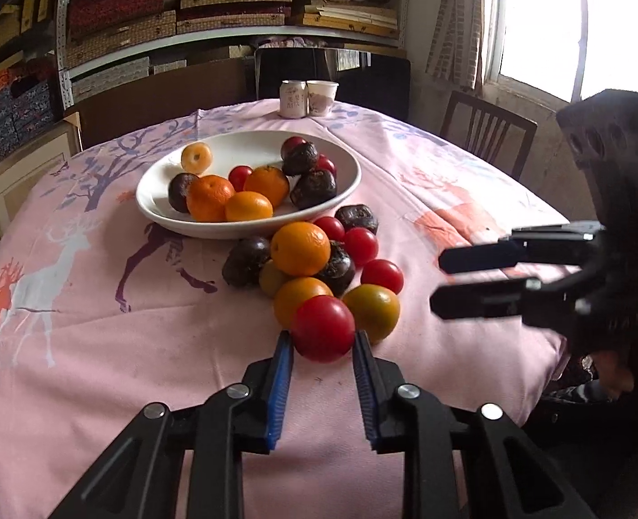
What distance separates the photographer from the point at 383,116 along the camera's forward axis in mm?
598

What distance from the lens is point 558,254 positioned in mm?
127

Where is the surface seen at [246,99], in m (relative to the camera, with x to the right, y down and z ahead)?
(-0.349, -0.775, 1.151)

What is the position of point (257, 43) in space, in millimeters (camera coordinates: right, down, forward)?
(-325, -1141, 1107)

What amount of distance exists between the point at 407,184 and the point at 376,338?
252mm

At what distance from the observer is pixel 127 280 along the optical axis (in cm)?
20.2

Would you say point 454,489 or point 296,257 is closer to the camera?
point 454,489

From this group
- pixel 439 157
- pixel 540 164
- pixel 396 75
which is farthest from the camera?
pixel 396 75

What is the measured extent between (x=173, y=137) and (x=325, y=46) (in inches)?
50.73

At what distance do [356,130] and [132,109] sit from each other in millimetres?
1081

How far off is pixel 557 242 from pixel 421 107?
173.2 cm

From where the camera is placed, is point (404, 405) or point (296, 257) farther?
point (296, 257)

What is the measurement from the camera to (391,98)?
142.4 centimetres

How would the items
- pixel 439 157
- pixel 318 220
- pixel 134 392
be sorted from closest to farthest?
pixel 134 392 < pixel 318 220 < pixel 439 157

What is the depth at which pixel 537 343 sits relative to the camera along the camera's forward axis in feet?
0.504

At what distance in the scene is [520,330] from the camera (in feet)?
0.541

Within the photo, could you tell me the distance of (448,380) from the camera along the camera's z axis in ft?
0.469

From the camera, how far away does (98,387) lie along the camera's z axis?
0.412ft

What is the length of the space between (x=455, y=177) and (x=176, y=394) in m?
0.441

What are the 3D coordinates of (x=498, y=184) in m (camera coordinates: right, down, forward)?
(0.296, -0.127, 0.376)

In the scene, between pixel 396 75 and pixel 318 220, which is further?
pixel 396 75

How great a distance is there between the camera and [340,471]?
104 millimetres

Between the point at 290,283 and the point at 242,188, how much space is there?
144 mm
